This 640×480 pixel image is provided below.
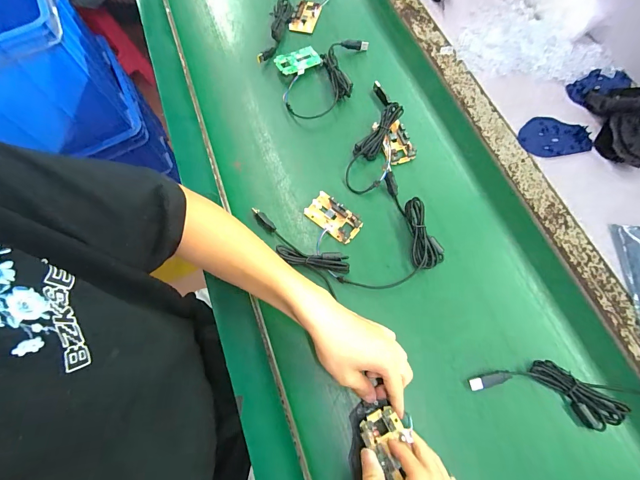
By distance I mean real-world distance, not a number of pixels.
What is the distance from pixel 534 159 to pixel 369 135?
25.9 cm

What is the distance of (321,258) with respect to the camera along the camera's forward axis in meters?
0.424

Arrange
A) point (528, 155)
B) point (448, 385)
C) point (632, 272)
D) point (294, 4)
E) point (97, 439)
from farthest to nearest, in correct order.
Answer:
1. point (294, 4)
2. point (528, 155)
3. point (632, 272)
4. point (448, 385)
5. point (97, 439)

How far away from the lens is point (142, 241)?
0.340 meters

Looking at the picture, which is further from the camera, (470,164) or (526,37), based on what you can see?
(526,37)

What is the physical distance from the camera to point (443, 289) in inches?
17.13

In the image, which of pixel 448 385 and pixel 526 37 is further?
pixel 526 37

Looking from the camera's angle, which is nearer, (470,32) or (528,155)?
(528,155)

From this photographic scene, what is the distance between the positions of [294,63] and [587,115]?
49.9cm

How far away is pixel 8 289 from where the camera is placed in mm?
201

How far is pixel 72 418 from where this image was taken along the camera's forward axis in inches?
8.33

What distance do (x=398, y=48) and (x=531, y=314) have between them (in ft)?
1.647

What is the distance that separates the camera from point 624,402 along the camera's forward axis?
0.361 meters

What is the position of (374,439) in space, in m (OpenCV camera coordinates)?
(0.058, 0.209, 0.333)

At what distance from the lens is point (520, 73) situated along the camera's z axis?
56.5 cm

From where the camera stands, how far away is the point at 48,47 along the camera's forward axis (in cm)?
73.8

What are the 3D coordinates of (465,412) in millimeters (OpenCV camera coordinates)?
(173, 206, 377)

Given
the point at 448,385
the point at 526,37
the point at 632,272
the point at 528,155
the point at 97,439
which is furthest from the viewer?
the point at 526,37

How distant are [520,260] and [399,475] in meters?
0.310

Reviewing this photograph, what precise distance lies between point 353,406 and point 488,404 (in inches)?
6.35

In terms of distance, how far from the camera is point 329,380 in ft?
1.276

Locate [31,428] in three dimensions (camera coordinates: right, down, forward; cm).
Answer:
(-16.6, 10.9, 18.4)

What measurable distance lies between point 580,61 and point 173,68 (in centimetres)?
73.0
